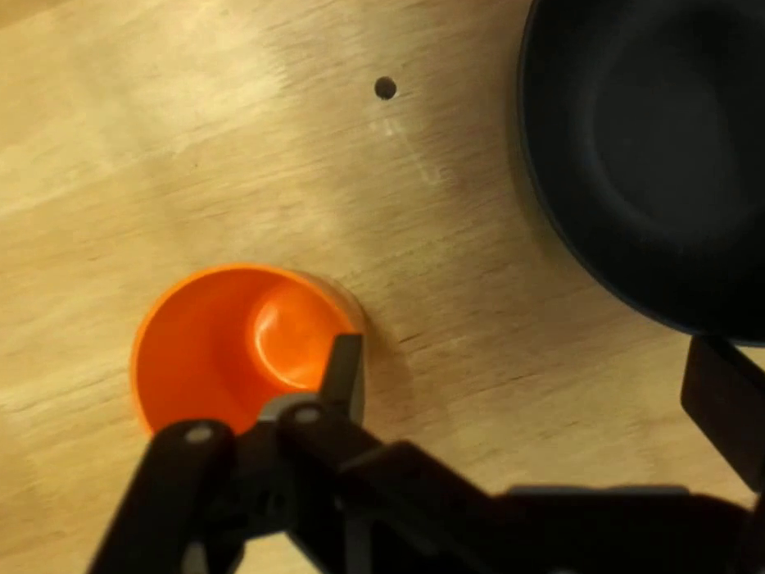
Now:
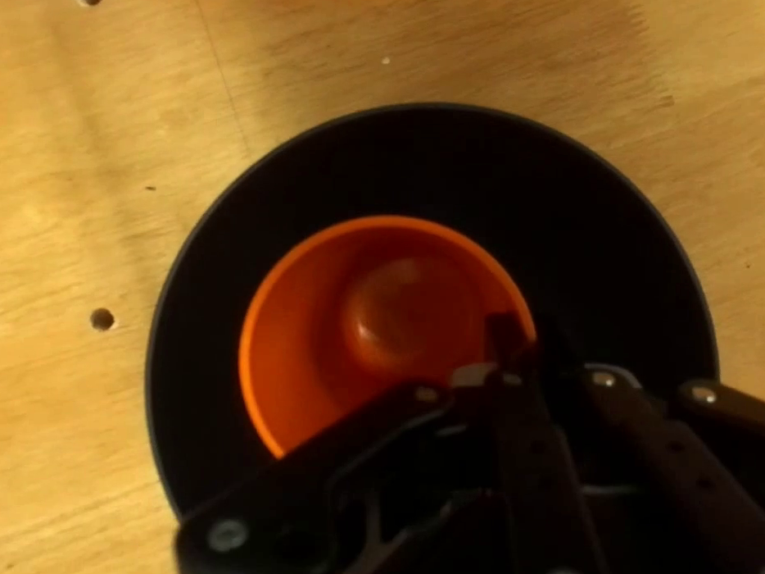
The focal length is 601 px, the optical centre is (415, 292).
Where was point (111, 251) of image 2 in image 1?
[392, 21]
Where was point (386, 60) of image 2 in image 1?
out of view
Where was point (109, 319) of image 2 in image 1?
[391, 88]
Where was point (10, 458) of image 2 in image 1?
[303, 222]
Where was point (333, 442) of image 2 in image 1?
on the gripper
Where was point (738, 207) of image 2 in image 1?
out of view
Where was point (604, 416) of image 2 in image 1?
on the gripper
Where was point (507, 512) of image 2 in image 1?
on the gripper
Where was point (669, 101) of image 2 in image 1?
out of view
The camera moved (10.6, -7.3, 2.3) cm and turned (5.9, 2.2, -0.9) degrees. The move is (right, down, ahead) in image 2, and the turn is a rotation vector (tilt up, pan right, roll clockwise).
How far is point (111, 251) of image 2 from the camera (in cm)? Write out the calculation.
In image 1: (392, 21)
Lens distortion: small
With the camera's turn undone = (392, 21) rotated by (-5.9, -2.2, 0.9) degrees = (374, 91)
Parallax in x = 374 − 111 = 263 px
Pixels from centre = 374 − 415 = -41 px
Depth = (focal length × move right − pixels from centre × move ahead) ÷ parallax = (601 × 10.6 − (-41) × 2.3) ÷ 263 = (6370.6 − (-94.3)) ÷ 263 = 6464.9 ÷ 263 = 24.6 cm
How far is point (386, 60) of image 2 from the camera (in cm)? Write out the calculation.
In image 1: out of view, so can't triangulate
Depth by eye ≈ 24.4 cm
